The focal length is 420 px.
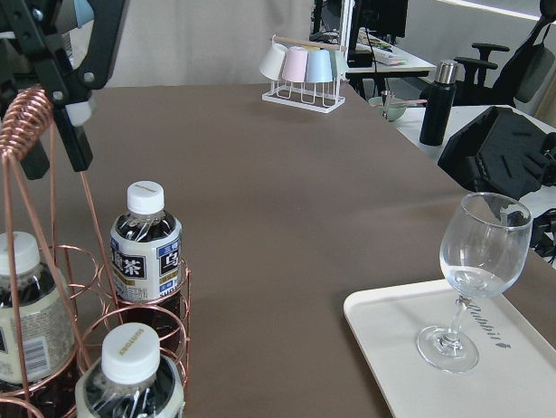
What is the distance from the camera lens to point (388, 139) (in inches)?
41.35

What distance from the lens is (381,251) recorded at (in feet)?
2.165

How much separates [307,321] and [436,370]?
15.8 centimetres

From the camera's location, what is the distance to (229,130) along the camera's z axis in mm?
1077

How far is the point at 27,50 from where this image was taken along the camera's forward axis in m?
0.202

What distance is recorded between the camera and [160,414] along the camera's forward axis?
9.47 inches

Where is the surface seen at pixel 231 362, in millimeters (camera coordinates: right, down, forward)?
(-53, 175, 477)

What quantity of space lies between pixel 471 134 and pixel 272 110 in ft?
1.765

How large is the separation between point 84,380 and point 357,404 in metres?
0.291

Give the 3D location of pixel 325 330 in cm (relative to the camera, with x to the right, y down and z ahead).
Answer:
(6.0, 15.2, 52.0)

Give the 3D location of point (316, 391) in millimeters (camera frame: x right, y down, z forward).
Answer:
(42, 195, 447)

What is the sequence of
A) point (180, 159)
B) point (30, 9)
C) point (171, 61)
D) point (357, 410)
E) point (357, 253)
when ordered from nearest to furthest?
point (30, 9) < point (357, 410) < point (357, 253) < point (180, 159) < point (171, 61)

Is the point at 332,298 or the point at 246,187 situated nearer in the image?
the point at 332,298

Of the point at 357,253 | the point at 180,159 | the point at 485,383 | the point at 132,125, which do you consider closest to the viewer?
the point at 485,383

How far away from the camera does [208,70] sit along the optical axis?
1986 mm

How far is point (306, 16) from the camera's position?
1.932 meters

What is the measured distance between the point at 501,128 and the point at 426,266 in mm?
490

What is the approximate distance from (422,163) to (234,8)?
1.336 meters

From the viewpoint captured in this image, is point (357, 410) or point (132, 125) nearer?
point (357, 410)

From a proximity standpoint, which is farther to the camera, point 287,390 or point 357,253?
point 357,253

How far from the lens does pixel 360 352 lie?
49.3 cm

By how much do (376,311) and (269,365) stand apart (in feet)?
0.535

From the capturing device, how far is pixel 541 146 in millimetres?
948
